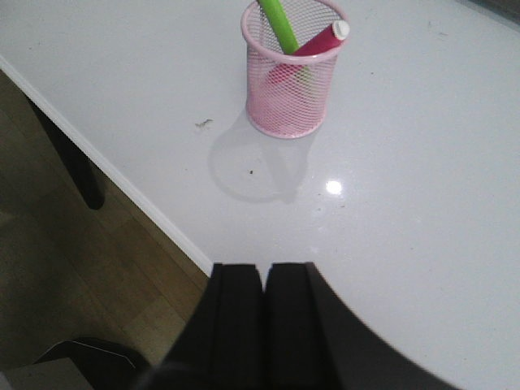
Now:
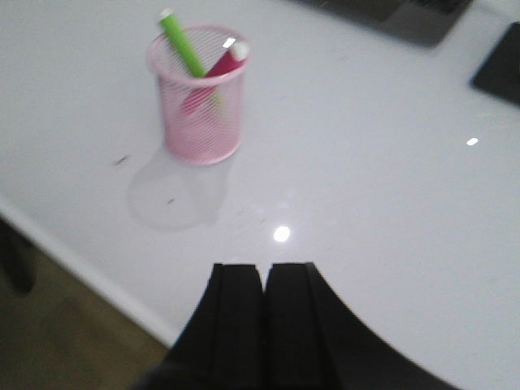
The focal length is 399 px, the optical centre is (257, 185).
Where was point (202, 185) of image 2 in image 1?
[282, 159]
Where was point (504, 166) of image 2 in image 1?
out of view
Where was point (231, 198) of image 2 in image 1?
[309, 177]
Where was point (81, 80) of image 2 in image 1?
[168, 27]
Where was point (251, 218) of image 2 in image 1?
[328, 201]
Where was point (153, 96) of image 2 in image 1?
[238, 52]
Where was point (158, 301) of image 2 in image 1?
hidden
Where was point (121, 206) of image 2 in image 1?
[202, 172]
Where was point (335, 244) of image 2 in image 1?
[412, 240]
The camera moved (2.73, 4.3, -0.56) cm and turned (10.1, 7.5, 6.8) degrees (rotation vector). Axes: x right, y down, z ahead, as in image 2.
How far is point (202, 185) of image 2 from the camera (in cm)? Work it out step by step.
Match in image 1: (282, 159)
Lens distortion: small
With the camera's turn undone = (282, 159) rotated by (-10.1, -7.5, -6.8) degrees = (231, 230)
Shift in y = 230 − 185 = 45 px
Pixels from centre = 230 − 185 = 45 px
Depth = (focal length × move down − pixels from centre × move ahead) / shift = (399 × 4.3 − 45 × (-0.56)) / 45 = (1715.7 − (-25.2)) / 45 = 1740.9 / 45 = 38.7 cm
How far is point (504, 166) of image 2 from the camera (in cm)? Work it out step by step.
Match in image 1: out of view, so can't triangulate
Estimated depth ≈ 41.8 cm
